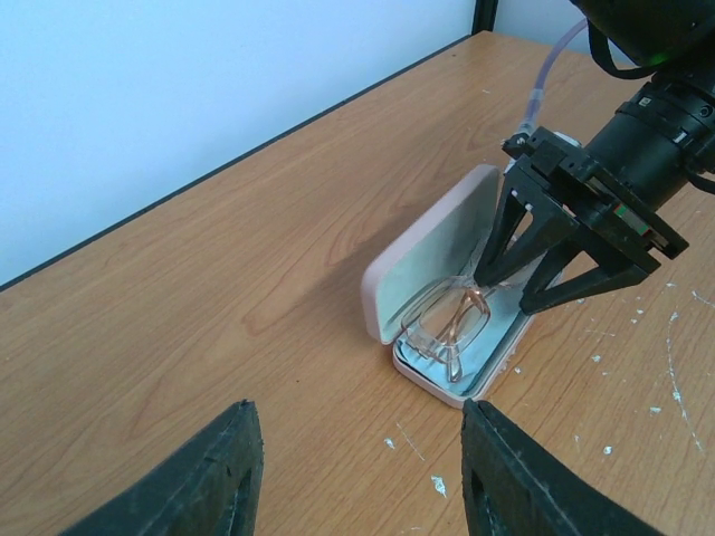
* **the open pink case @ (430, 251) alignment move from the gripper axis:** 5.0 centimetres to the right, 4.5 centimetres down
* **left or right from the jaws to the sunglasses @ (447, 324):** right
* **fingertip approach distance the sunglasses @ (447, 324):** 21.2 centimetres
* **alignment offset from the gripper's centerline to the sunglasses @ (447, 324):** 6.7 centimetres to the right, 10.5 centimetres down
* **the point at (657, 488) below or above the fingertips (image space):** below
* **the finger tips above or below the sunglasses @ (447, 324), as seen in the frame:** below
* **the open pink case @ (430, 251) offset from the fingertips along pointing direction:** 21.1 centimetres
